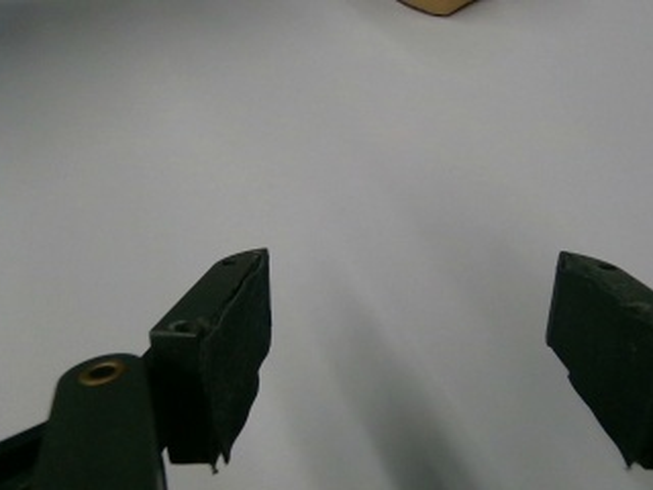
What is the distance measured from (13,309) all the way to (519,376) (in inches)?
7.70

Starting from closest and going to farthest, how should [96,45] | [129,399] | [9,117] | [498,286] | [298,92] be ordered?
[129,399] < [498,286] < [298,92] < [9,117] < [96,45]

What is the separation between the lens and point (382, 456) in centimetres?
13.6

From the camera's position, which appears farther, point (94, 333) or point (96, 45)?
point (96, 45)

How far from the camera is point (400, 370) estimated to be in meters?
0.149

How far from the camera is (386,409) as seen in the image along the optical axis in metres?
0.143

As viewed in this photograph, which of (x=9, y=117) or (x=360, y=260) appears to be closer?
(x=360, y=260)

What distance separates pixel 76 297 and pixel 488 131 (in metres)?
0.193

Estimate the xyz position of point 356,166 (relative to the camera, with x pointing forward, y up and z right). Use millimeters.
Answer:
(204, 36, 14)

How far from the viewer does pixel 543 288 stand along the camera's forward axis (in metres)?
0.157

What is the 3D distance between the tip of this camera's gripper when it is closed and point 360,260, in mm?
65

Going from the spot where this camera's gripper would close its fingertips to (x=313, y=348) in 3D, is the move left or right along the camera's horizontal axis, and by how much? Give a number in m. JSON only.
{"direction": "left", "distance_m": 0.023}

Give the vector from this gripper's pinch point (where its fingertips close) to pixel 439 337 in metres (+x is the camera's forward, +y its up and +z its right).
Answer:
(0.042, -0.026, 0.021)

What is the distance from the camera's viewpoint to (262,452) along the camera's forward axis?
5.62 inches

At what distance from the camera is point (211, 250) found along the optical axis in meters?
0.190

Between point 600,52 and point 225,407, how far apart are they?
10.05 inches

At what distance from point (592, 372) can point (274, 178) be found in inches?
6.17

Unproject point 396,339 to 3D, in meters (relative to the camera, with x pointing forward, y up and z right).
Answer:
(0.156, -0.034, 0.025)

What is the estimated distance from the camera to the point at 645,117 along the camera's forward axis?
0.636 feet

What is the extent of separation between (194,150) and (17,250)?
8.8 cm

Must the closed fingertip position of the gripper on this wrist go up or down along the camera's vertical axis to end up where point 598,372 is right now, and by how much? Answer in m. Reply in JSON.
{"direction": "down", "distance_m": 0.018}

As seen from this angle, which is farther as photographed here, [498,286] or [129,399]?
[498,286]

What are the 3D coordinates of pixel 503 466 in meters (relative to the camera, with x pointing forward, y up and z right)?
(0.128, -0.067, 0.053)

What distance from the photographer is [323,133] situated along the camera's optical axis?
21.9 cm

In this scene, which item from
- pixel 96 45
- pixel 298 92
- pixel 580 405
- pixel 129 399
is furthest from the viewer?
pixel 96 45

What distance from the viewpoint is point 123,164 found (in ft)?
0.746

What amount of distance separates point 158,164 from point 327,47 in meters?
0.116
